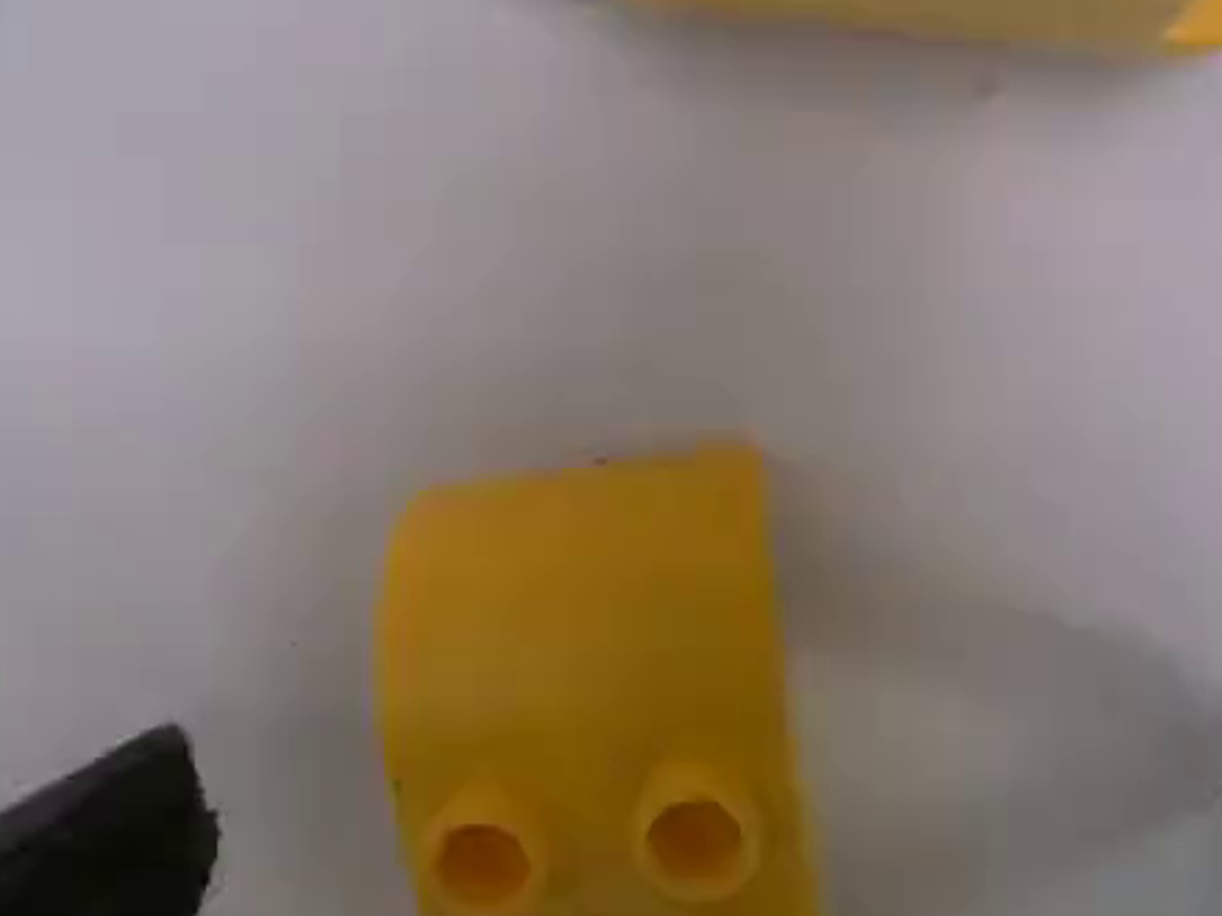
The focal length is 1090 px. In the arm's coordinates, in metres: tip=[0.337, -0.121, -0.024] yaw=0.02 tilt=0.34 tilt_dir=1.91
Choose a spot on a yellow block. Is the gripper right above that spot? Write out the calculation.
Yellow block: at (580, 644)
Going straight down, the gripper lands at: (725, 783)
Offset right in the image ~ -0.010 m
Offset up in the image ~ 0.016 m
Image right, in the arm's axes = (cos(yaw), sin(yaw)) = (cos(0.02), sin(0.02)) = (1.000, 0.020)
Image up, in the arm's axes = (-sin(yaw), cos(yaw)) = (-0.020, 1.000)
Move = offset right * image right + offset up * image up = -0.010 * (1.000, 0.020) + 0.016 * (-0.020, 1.000) = (-0.010, 0.016) m
Goal = tip + move = (0.337, -0.121) + (-0.010, 0.016) = (0.327, -0.105) m
Distance to move = sqrt((-0.010)**2 + 0.016**2) = 0.019 m
Lined up (within 0.02 m)? 0.019 < 0.02, so yes
